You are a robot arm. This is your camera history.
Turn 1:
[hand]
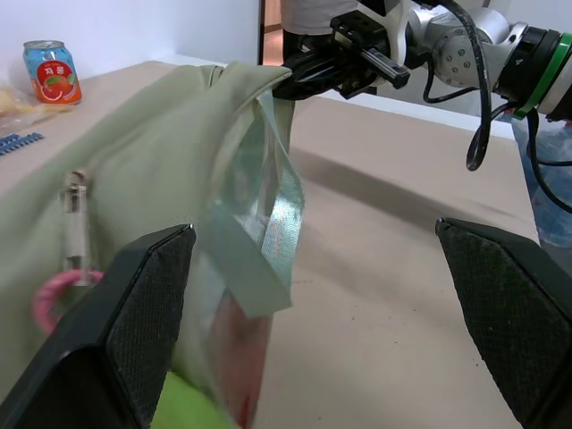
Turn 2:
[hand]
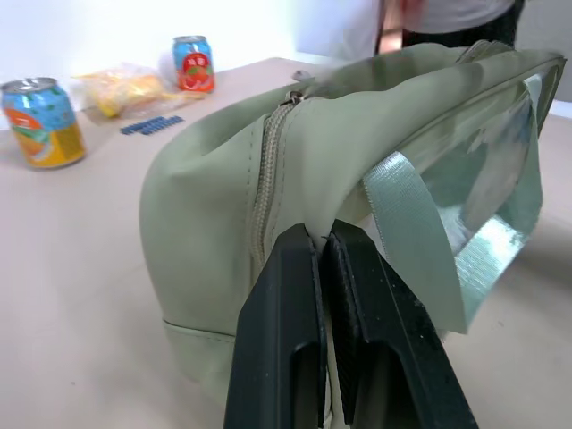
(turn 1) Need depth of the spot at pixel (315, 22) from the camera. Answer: Approx. 30 cm
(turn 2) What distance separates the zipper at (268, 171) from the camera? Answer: Approx. 11 cm
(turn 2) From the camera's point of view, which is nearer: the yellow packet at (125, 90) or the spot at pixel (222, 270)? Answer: The spot at pixel (222, 270)
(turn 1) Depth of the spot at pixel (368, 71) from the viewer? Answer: Approx. 27 cm
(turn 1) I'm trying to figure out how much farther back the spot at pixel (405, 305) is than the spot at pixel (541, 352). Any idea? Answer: Approx. 21 cm
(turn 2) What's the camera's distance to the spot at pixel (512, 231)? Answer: Approx. 21 cm
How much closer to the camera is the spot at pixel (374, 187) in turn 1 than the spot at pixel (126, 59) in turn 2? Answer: 17 cm
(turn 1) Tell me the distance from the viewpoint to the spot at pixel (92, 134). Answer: Approx. 15 cm
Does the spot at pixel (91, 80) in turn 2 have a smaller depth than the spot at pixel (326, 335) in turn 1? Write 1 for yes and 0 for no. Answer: 0
